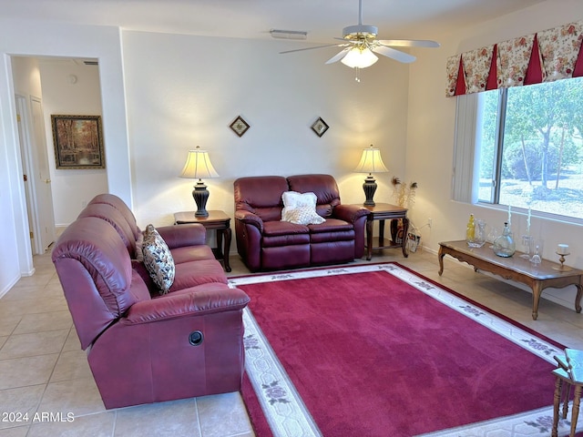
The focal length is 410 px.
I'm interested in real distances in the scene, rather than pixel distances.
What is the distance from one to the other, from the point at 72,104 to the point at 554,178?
6.84m

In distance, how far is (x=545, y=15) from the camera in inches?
147

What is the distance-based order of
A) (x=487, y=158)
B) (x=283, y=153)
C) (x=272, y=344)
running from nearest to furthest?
(x=272, y=344) → (x=487, y=158) → (x=283, y=153)

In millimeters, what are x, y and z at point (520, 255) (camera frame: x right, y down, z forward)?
(2169, 349, 3902)

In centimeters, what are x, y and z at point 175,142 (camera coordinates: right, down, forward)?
(-142, -93, 502)

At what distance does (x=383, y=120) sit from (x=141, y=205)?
3.42 metres

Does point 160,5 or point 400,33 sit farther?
point 400,33

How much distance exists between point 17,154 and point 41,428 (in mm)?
3299

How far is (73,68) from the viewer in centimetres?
663

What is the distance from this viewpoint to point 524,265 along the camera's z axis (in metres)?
3.61

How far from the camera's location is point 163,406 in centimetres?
233

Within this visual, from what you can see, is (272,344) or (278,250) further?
(278,250)

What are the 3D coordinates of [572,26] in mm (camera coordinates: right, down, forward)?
(2344, -1600, 3439)

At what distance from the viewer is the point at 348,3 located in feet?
12.3

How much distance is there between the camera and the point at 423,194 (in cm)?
559

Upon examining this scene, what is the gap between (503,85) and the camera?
162 inches

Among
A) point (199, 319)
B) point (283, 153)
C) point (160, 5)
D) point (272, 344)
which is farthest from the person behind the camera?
point (283, 153)

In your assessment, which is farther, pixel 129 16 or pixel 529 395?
pixel 129 16

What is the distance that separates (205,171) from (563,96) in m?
3.62

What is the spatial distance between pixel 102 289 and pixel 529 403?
240 cm

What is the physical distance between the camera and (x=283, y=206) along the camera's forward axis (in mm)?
5145

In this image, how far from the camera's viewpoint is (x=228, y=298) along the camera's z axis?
2.22 metres

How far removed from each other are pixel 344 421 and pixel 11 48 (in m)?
4.70
